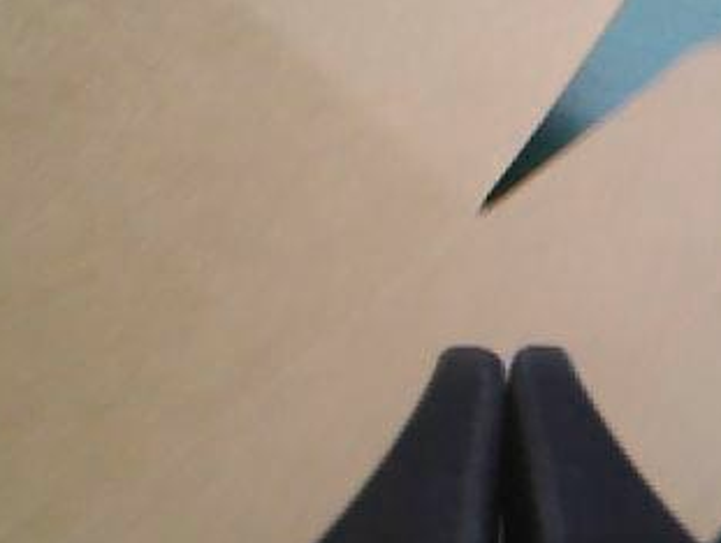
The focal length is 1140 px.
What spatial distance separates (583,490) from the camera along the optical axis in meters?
0.090

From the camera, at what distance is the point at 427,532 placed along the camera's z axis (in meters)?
0.086

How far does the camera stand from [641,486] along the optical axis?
0.091 metres

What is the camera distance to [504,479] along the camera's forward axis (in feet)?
0.337

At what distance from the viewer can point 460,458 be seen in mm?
96
